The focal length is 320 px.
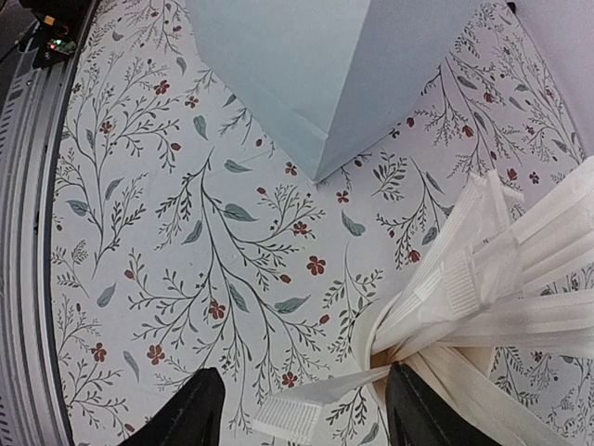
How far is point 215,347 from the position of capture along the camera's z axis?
0.839ft

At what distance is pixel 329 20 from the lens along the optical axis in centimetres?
12.4

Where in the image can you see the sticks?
(520,250)

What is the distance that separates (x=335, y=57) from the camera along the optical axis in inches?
5.53

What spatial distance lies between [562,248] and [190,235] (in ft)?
0.895

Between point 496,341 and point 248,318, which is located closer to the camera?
point 496,341

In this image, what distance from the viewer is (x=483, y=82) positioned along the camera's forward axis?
1.115 feet

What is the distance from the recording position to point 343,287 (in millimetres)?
274

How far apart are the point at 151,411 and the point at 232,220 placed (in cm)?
19.9

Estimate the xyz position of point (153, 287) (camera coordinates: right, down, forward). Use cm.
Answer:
(-13.2, 6.1, 26.4)

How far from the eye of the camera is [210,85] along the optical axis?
31.4 centimetres

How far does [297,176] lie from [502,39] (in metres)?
0.409

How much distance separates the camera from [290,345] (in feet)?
0.853

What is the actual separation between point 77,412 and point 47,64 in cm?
44.2

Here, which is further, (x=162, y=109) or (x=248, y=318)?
(x=162, y=109)

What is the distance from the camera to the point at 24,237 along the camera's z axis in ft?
0.866

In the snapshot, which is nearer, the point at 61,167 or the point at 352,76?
the point at 352,76

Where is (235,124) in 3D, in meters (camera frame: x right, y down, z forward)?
(-0.063, -0.096, 0.304)
